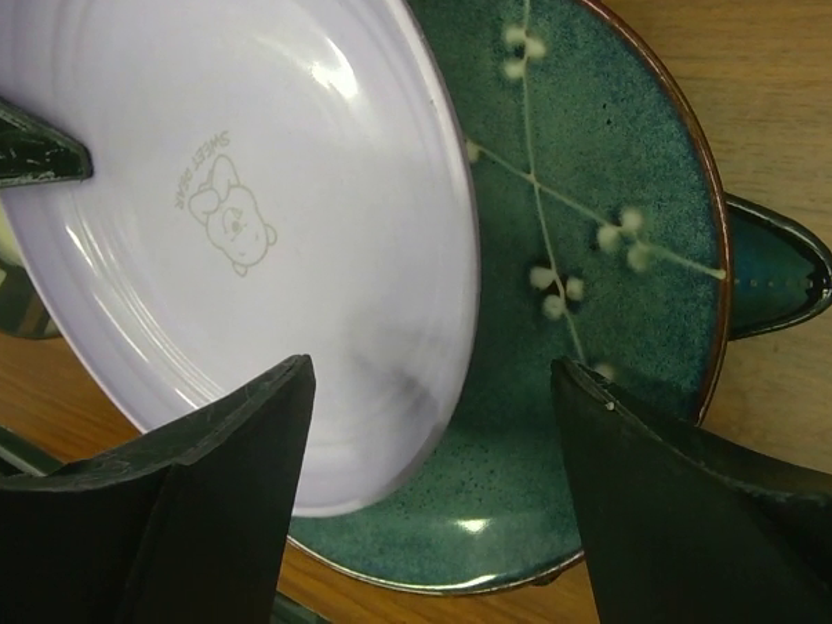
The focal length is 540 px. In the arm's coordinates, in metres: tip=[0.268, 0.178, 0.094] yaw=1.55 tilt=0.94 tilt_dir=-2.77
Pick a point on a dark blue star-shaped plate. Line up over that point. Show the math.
Dark blue star-shaped plate: at (777, 278)
Going straight down, the gripper lands at: (429, 366)
Error right in the picture ≈ 0.086 m
Error up in the picture ≈ 0.024 m
Picture right, in the arm's axes = (cos(yaw), sin(yaw)) = (cos(1.55), sin(1.55)) = (0.021, 1.000)
Picture up, in the arm's axes = (-sin(yaw), cos(yaw)) = (-1.000, 0.021)
Move = error right * picture right + error up * picture up = 0.086 * (0.021, 1.000) + 0.024 * (-1.000, 0.021) = (-0.022, 0.087) m
New position = tip + move = (0.268, 0.178) + (-0.022, 0.087) = (0.246, 0.265) m
Length of the move = sqrt((-0.022)^2 + 0.087^2) = 0.090 m
Lined up to begin with (within 0.02 m)? 0.090 >= 0.02, so no
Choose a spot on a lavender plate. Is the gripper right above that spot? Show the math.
Lavender plate: at (244, 210)
Going straight down, the gripper lands at: (429, 366)
Error right in the picture ≈ -0.066 m
Error up in the picture ≈ 0.046 m
Picture right, in the arm's axes = (cos(yaw), sin(yaw)) = (cos(1.55), sin(1.55)) = (0.021, 1.000)
Picture up, in the arm's axes = (-sin(yaw), cos(yaw)) = (-1.000, 0.021)
Move = error right * picture right + error up * picture up = -0.066 * (0.021, 1.000) + 0.046 * (-1.000, 0.021) = (-0.047, -0.065) m
New position = tip + move = (0.268, 0.178) + (-0.047, -0.065) = (0.221, 0.113) m
Length of the move = sqrt((-0.047)^2 + (-0.065)^2) = 0.080 m
Lined up (within 0.02 m)? 0.080 >= 0.02, so no
